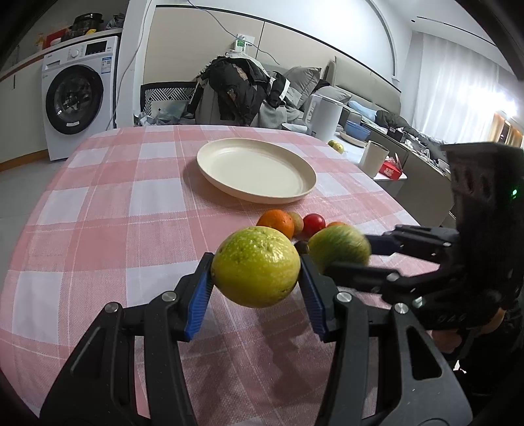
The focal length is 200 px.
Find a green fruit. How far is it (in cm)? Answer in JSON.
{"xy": [255, 266], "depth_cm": 9.4}
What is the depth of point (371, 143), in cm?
66.2
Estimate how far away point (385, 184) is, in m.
0.814
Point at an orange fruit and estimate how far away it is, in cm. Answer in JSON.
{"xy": [277, 219], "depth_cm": 20.5}
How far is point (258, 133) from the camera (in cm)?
52.6
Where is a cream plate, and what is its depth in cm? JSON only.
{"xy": [252, 170], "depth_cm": 33.9}
